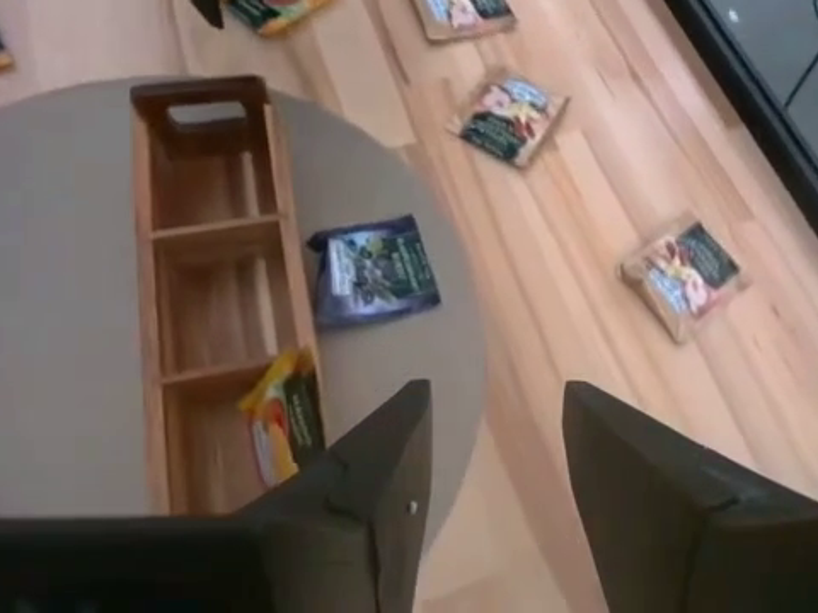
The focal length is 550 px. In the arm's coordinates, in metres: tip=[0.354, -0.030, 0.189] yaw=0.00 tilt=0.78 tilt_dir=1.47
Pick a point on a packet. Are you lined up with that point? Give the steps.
Packet: pixel (375, 278)
Going straight down, the gripper lands at: (434, 498)
Gap right in the picture ≈ -0.037 m
Gap up in the picture ≈ 0.125 m
Picture right, in the arm's axes = (cos(yaw), sin(yaw)) = (cos(0.00), sin(0.00)) = (1.000, 0.000)
Picture up, in the arm's axes = (-sin(yaw), cos(yaw)) = (0.000, 1.000)
Move = gap right × picture right + gap up × picture up = -0.037 × (1.000, 0.000) + 0.125 × (0.000, 1.000) = (-0.037, 0.125) m
Goal = tip + move = (0.354, -0.030) + (-0.037, 0.125) = (0.317, 0.095) m
Distance to move = √((-0.037)² + 0.125²) = 0.130 m
Lined up (within 0.02 m)? 0.130 ≥ 0.02, so no
